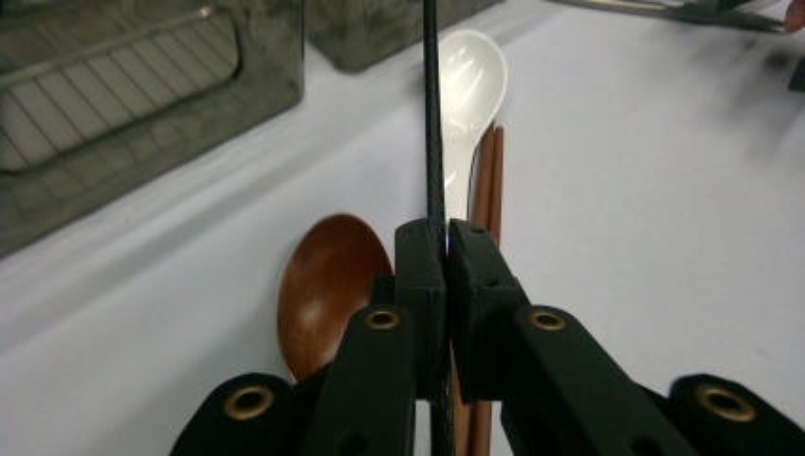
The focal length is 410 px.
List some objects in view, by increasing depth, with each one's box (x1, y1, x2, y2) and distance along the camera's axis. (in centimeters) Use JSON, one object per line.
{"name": "gray transparent plastic basket", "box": [0, 0, 304, 256], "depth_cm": 12.5}
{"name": "brown wooden spoon", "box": [277, 215, 393, 382], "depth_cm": 14.7}
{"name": "white spoon", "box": [439, 30, 507, 222], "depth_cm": 21.4}

